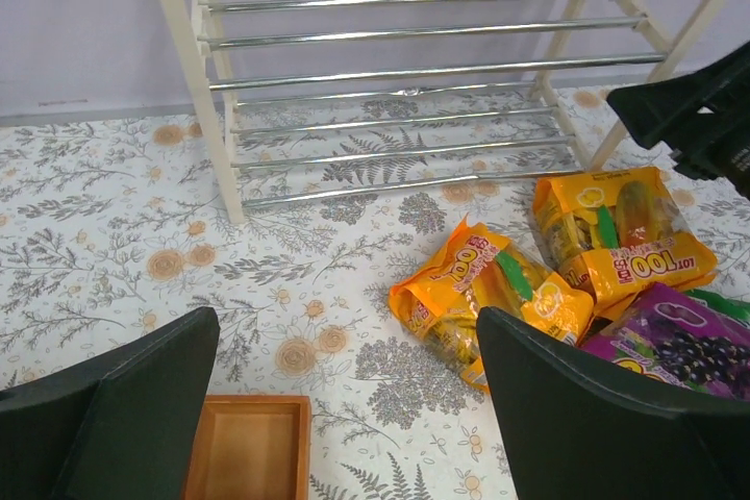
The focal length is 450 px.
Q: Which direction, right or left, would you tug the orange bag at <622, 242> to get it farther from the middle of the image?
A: right
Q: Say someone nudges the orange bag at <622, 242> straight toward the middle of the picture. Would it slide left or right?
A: left
